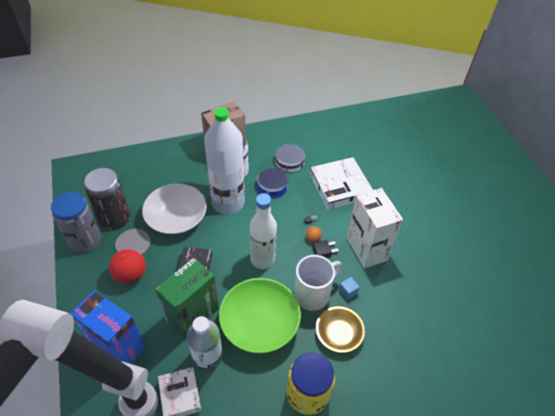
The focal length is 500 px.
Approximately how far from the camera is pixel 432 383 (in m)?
1.047

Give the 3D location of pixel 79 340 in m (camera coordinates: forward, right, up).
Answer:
(0.651, -0.259, -0.173)

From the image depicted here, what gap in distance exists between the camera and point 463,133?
5.024 feet

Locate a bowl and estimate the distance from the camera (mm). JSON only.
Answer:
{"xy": [340, 329], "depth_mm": 1111}

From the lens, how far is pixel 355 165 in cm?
138.4

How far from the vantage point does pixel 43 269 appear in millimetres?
2166

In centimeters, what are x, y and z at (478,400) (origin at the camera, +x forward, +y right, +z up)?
(102.7, 41.4, -39.8)

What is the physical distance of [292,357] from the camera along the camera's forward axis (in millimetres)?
1073

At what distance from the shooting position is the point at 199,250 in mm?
1202

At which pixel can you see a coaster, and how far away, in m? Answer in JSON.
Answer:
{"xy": [133, 241], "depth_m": 1.242}

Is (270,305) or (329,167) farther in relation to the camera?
(329,167)

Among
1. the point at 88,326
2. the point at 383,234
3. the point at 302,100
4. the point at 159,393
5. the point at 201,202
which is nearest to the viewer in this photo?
the point at 88,326

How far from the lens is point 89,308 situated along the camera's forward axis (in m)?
0.965

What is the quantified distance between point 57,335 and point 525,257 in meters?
1.110

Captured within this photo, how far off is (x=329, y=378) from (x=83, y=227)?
648mm

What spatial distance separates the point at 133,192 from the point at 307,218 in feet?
1.561

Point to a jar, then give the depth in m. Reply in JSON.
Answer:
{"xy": [107, 198], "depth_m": 1.169}

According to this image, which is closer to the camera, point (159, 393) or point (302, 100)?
point (159, 393)

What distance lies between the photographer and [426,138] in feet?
4.960

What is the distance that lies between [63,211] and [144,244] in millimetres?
210
